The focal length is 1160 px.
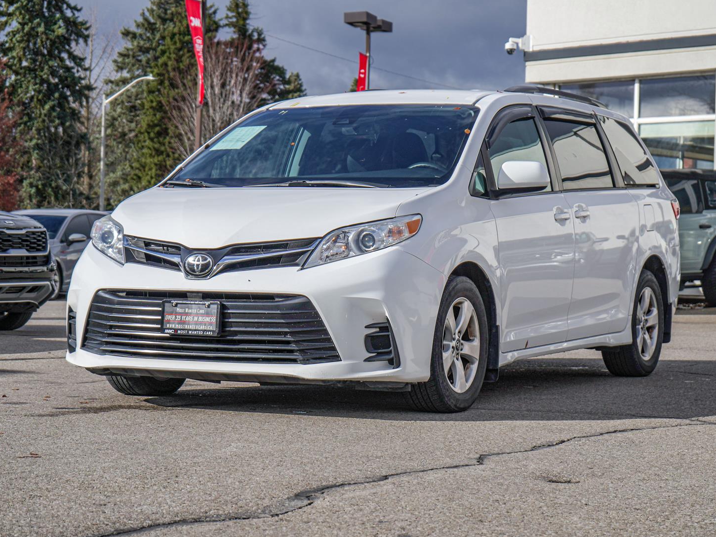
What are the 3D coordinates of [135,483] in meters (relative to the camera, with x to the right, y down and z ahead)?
(-0.85, 0.82, 4.44)

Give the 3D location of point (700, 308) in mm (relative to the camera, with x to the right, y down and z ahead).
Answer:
(5156, 599, 17378)

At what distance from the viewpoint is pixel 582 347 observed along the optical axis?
7750 millimetres

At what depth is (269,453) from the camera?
509 cm

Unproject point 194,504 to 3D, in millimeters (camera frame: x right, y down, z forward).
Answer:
(-580, 838, 4120)

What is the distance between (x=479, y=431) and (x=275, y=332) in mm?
1139

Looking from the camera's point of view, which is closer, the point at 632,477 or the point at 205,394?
the point at 632,477

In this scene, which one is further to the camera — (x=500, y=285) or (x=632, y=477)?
(x=500, y=285)

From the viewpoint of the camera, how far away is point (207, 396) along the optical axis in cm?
709

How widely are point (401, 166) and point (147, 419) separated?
2.03 meters

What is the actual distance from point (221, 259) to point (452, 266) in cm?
124

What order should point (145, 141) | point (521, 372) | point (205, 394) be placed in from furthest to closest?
point (145, 141) > point (521, 372) > point (205, 394)

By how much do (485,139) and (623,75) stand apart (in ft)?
54.3

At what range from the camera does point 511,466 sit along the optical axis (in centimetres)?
494

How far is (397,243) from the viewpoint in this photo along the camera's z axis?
5.86 metres

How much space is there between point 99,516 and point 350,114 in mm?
3919

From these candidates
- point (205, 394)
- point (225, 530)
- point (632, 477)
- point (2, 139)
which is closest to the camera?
point (225, 530)

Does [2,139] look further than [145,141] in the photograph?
No

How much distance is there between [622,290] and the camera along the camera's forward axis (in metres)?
8.29

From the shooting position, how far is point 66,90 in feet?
179

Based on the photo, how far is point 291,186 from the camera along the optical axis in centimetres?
650

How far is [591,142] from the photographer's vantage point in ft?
27.5

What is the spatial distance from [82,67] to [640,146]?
48327 mm
